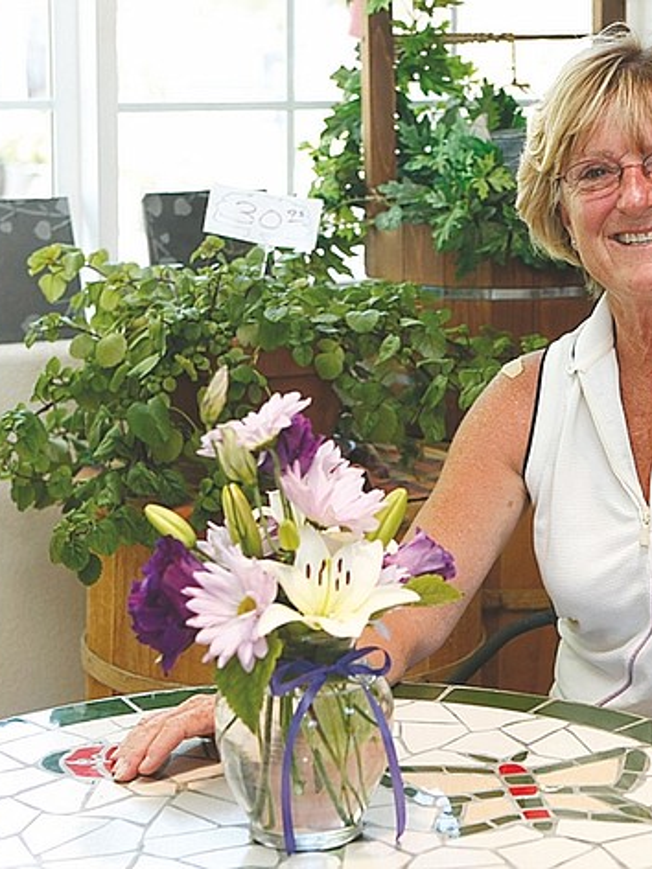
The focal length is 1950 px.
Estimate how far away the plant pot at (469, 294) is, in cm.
328.7
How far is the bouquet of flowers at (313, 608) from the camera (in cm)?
153.4
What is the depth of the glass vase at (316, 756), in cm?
159.1
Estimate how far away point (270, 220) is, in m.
3.264
